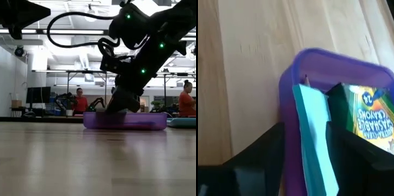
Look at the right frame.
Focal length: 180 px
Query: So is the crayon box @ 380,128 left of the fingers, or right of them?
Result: right
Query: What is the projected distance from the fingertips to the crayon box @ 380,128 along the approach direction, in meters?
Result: approx. 0.047 m
